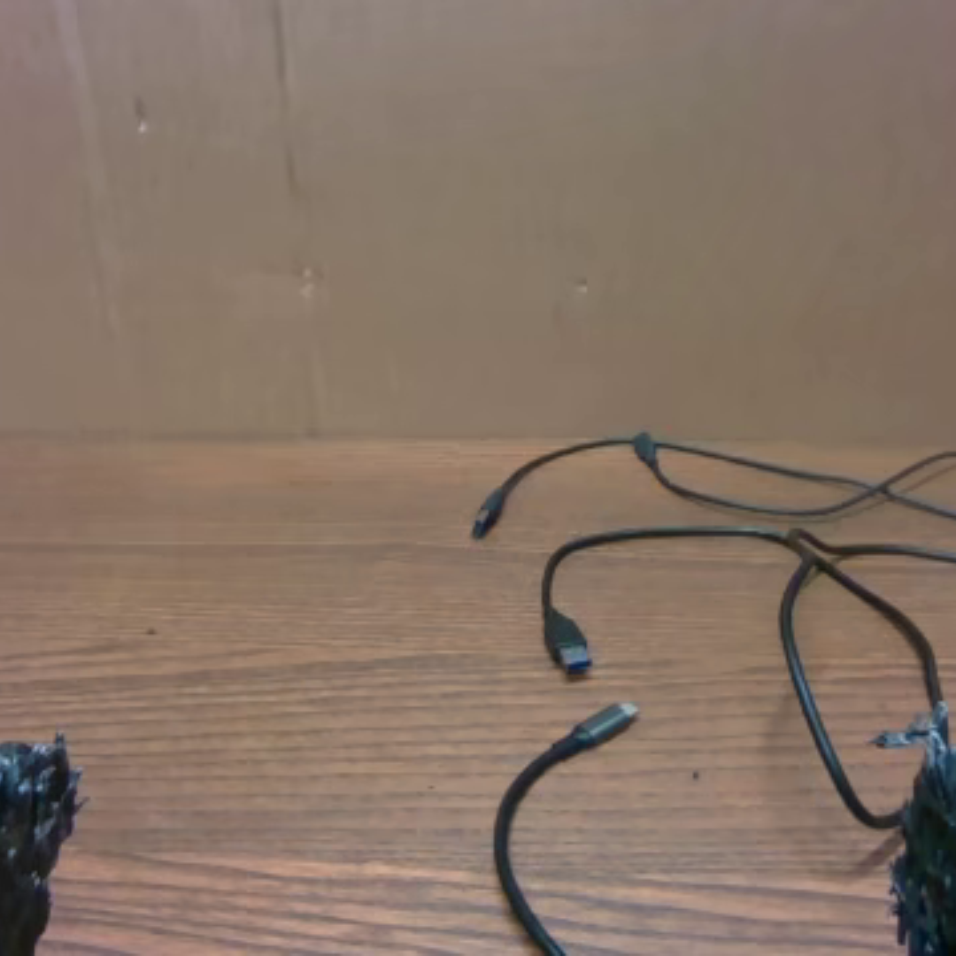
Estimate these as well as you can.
What distance along the pointing axis separates the jaws from the silver-tipped plug located at (601, 718)? Answer in cm.
Around 21 centimeters.
Work out how far left or right the silver-tipped plug located at (601, 718) is from the claw. Answer in cm.
Right by 4 centimeters.
